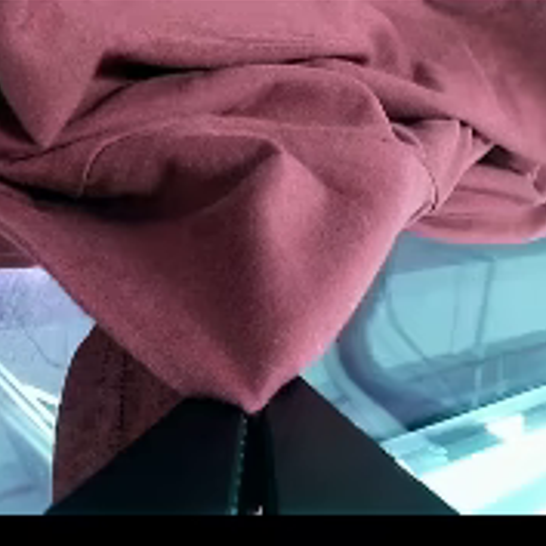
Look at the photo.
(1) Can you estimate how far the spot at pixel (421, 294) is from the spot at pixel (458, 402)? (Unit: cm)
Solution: 9.0 cm.
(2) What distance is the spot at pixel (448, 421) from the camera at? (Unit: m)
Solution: 0.480 m.
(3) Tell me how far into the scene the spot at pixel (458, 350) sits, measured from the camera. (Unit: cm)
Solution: 47.4 cm.
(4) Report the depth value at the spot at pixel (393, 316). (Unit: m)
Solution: 0.429 m.
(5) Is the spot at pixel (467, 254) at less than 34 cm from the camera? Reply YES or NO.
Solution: NO.
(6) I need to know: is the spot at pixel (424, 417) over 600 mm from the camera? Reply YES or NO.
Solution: NO.
